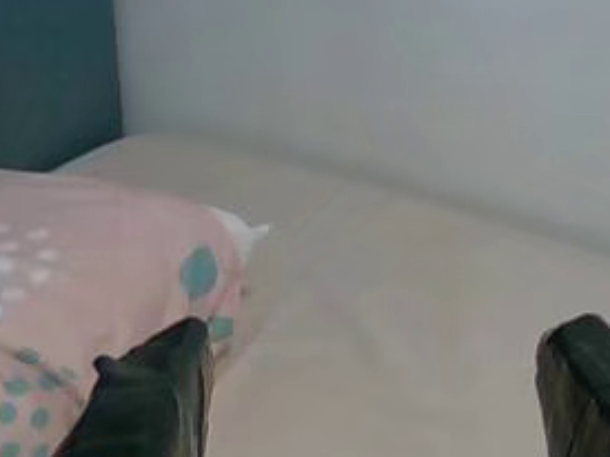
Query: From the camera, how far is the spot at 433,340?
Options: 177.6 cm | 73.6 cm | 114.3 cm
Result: 73.6 cm
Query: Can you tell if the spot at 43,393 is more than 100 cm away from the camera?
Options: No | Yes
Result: No
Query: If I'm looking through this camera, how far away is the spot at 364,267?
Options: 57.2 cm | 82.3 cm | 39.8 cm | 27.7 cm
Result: 82.3 cm
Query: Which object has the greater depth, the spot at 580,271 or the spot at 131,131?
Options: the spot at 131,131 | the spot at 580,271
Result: the spot at 131,131
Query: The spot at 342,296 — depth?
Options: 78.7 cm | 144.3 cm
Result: 78.7 cm
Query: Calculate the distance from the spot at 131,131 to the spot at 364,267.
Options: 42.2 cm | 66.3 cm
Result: 42.2 cm
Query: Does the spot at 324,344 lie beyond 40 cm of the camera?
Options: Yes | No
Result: Yes
